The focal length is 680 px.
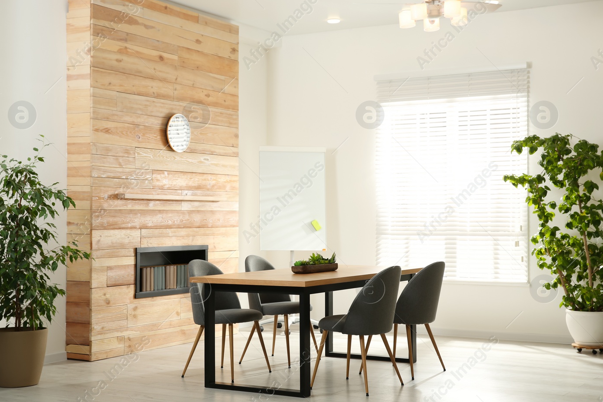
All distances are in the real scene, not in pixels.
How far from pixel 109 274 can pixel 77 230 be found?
0.45 meters

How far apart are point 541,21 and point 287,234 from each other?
3.25m

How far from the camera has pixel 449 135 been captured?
22.9 feet

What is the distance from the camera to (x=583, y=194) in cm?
605

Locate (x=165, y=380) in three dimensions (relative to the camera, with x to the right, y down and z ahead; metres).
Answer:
(-0.95, 1.25, 4.76)

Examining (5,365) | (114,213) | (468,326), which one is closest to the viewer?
(5,365)

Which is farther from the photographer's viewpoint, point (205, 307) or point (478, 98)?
point (478, 98)

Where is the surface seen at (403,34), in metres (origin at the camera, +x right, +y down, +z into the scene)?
(1.07, -1.75, 7.22)

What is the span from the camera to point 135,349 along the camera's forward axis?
19.2 ft

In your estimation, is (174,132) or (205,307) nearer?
(205,307)

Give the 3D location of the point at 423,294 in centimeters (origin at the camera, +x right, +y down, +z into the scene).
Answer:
(85, 65, 482)

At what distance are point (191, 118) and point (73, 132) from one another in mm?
1271

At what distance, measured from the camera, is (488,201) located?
22.3ft

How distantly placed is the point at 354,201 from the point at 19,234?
3.79 m

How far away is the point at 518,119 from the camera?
22.0 ft

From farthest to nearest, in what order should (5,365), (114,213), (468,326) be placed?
(468,326), (114,213), (5,365)

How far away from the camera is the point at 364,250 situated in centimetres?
737

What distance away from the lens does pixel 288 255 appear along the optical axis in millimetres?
7728

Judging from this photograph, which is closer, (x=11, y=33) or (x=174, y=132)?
(x=11, y=33)

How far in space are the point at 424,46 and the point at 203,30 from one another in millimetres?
2266

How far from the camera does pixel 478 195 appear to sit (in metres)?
6.85

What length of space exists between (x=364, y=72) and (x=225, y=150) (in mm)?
1762

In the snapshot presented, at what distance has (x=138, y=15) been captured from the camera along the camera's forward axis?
19.4 ft
